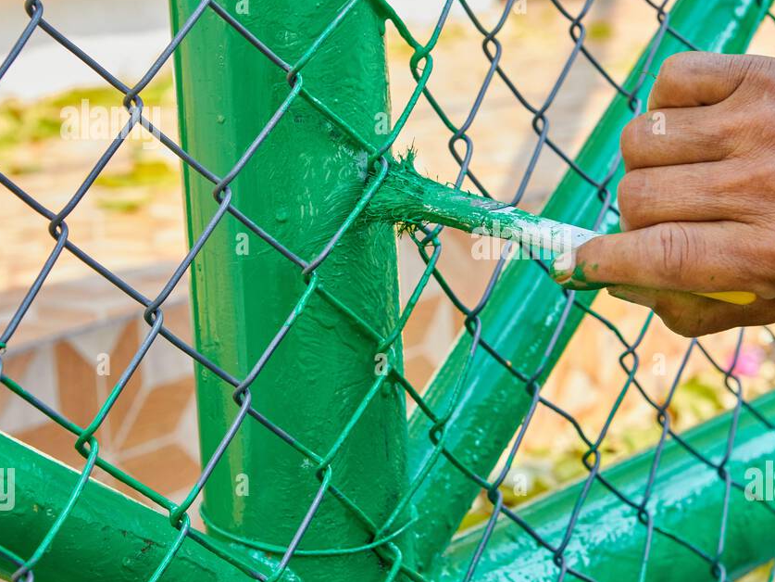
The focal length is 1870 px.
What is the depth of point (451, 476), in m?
0.84
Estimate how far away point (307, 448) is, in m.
0.75
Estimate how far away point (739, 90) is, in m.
0.67
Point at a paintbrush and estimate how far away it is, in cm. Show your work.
Position in the image: (485, 218)
Edge pixels: (377, 189), (753, 297)
Apparent span = √((753 - 377)² + (297 - 189)²) = 391 px
True span ≈ 15.0 cm
Distance from the camera = focal length × true span / apparent span = 1870 × 15.0 / 391 = 71.7 cm
